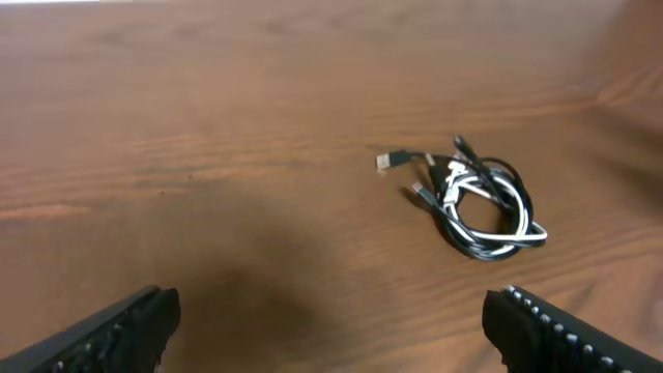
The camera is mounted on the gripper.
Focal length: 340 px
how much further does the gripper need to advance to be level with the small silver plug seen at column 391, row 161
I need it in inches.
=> Around 9.2 inches forward.
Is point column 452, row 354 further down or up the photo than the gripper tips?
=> In the photo, point column 452, row 354 appears further down.
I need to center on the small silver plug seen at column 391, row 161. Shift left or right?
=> Right, judging by the image.
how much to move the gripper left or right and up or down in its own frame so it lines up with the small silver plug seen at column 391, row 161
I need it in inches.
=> It's 2.2 inches right and 1.9 inches down.
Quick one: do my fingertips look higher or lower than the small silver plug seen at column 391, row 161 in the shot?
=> In the shot, the fingertips appear lower than the small silver plug seen at column 391, row 161.
